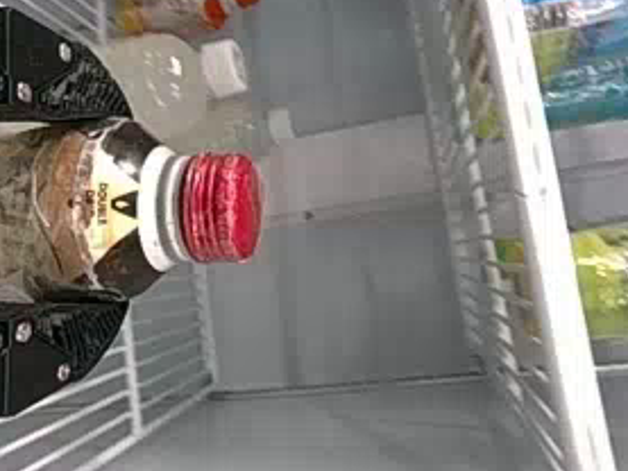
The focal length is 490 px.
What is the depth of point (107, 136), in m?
0.155
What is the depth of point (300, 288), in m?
0.563
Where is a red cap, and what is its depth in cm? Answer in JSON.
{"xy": [221, 184], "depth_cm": 15.6}
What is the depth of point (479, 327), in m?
0.478
